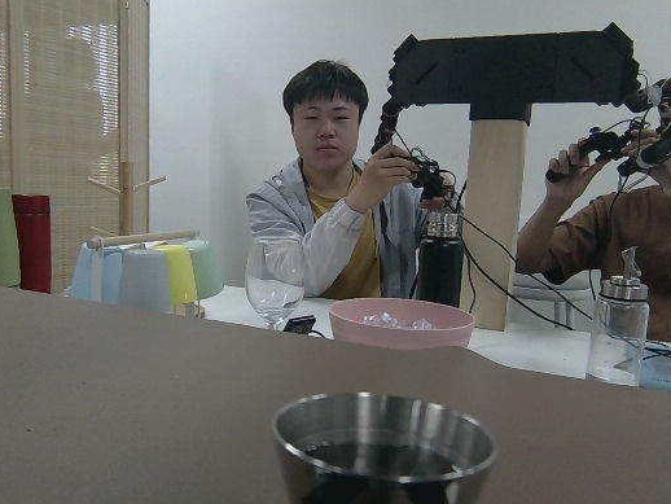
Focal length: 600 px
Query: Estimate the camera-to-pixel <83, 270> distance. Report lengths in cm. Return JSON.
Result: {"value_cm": 84.0}
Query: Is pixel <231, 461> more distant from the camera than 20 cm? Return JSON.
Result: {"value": true}
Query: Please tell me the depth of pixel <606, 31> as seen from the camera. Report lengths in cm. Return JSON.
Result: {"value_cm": 104.8}
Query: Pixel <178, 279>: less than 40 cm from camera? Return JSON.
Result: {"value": false}
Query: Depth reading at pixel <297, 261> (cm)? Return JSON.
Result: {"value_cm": 73.7}
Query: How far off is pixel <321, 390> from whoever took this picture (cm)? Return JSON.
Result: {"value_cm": 47.7}
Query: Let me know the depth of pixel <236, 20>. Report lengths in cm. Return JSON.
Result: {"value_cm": 267.3}
